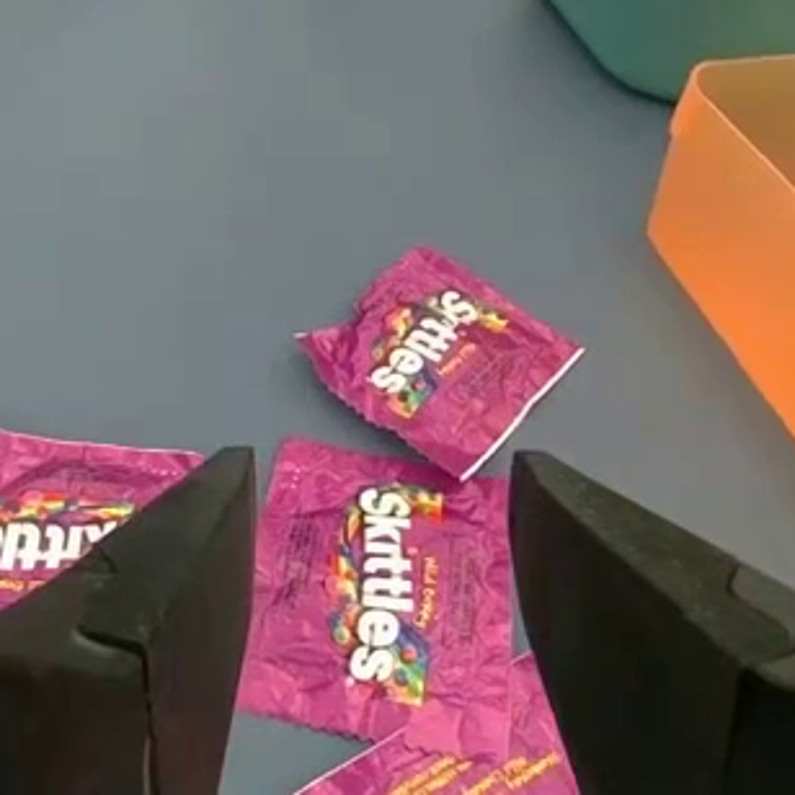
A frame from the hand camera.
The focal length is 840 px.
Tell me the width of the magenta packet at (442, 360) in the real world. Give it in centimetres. About 6.5 cm, judging by the image.
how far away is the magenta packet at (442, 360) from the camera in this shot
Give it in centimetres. 27.5 cm from the camera.
